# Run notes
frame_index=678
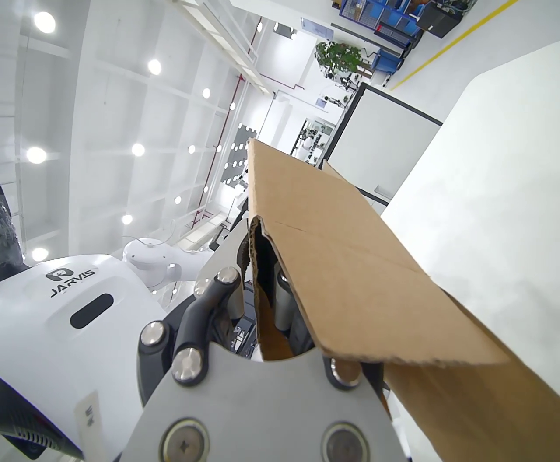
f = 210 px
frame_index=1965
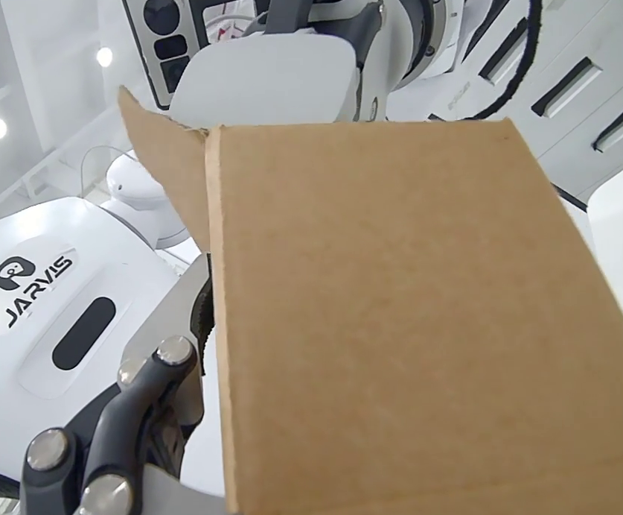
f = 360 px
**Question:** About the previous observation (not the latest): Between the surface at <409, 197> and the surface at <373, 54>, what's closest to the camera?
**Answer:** the surface at <409, 197>

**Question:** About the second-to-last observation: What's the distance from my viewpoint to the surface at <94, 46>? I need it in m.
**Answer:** 2.88 metres

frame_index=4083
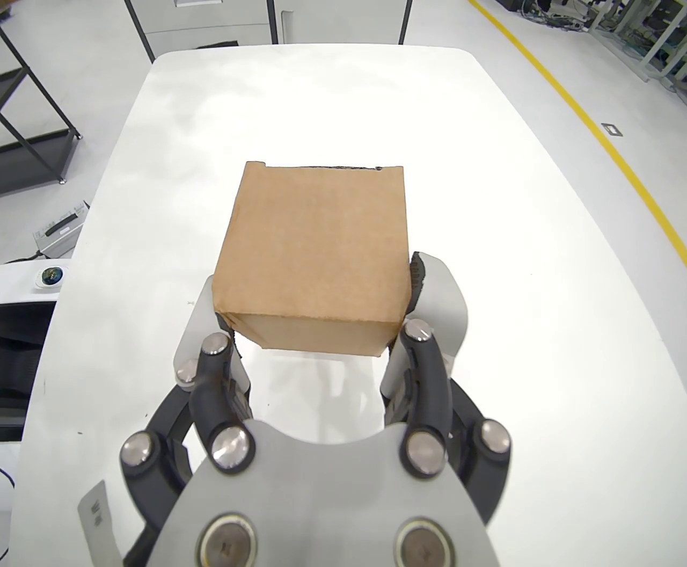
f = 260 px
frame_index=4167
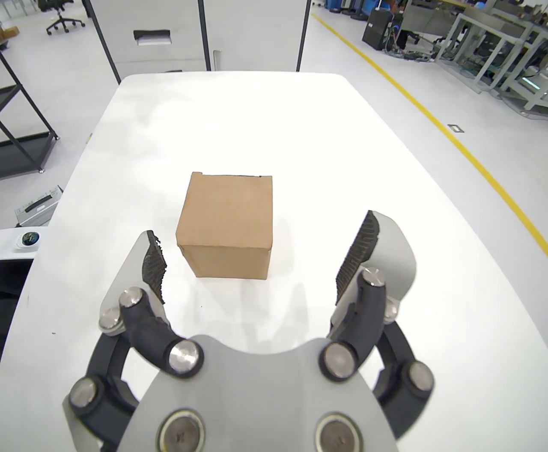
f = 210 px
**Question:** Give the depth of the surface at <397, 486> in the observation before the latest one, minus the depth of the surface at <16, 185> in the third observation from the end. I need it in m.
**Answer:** -3.66 metres

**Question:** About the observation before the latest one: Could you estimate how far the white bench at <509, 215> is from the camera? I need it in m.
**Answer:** 0.29 metres

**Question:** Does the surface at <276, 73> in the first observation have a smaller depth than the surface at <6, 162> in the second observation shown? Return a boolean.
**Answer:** false

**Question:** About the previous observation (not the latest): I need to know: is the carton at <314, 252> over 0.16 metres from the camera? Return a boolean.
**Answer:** false

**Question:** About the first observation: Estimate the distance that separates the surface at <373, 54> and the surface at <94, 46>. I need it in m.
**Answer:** 4.90 metres

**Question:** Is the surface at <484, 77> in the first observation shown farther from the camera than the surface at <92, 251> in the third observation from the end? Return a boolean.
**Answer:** true

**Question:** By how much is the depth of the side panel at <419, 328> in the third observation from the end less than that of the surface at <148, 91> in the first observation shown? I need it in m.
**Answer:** 4.00 metres

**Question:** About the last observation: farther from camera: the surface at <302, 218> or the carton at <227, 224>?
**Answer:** the surface at <302, 218>

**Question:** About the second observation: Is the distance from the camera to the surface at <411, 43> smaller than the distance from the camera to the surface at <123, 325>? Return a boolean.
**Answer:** true

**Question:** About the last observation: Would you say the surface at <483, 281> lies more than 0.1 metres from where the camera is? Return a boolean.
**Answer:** true

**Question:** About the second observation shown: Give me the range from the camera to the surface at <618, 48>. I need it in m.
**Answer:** 0.68 metres

